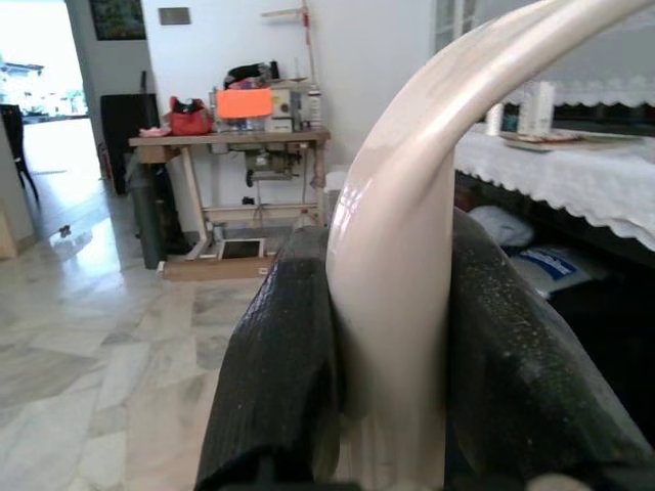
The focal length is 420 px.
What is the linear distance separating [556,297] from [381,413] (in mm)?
856

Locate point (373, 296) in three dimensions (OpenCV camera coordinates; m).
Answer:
(0.007, 0.009, 0.062)

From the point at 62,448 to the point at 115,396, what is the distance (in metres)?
0.189

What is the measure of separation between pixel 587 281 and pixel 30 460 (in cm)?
132.3

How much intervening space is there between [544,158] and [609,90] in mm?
330

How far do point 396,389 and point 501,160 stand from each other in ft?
3.444

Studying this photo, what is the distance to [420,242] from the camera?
0.198 feet

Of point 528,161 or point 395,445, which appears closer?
point 395,445

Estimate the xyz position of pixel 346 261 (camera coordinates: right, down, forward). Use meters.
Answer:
(0.003, 0.003, 0.063)

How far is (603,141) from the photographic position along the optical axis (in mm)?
874

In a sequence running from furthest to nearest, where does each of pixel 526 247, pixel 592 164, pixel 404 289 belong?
pixel 526 247
pixel 592 164
pixel 404 289

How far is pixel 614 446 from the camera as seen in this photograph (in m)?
0.073

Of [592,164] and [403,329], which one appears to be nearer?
[403,329]

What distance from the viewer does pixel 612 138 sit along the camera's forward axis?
908mm

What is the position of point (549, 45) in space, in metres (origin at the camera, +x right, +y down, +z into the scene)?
(0.048, -0.042, 0.089)

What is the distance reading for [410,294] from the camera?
62mm

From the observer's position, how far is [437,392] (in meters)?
0.072

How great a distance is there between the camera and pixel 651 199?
635mm

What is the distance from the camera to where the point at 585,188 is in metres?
0.764

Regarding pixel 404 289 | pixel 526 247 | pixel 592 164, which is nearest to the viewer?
pixel 404 289

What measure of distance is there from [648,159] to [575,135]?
0.918 feet

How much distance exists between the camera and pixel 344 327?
0.066 meters

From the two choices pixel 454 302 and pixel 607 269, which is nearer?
pixel 454 302
